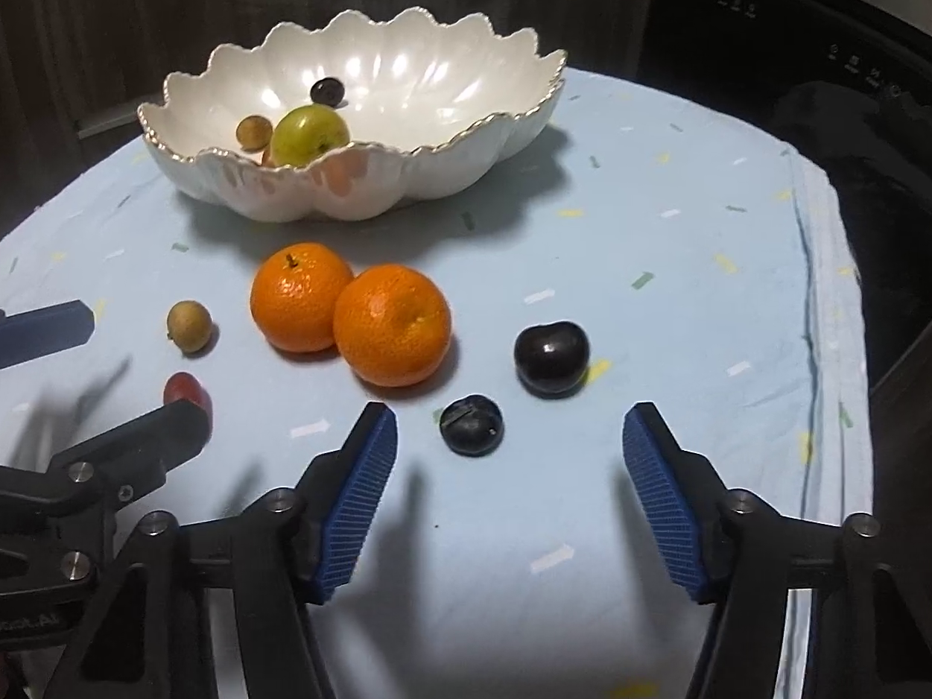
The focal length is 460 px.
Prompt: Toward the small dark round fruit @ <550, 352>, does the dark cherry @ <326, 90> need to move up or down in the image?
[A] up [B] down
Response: B

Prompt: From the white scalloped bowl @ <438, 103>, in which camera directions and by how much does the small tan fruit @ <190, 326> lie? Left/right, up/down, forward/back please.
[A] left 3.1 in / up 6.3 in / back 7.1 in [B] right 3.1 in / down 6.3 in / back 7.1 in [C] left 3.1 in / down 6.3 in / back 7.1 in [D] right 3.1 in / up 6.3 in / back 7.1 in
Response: C

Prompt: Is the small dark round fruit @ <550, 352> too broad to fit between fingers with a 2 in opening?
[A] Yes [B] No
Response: B

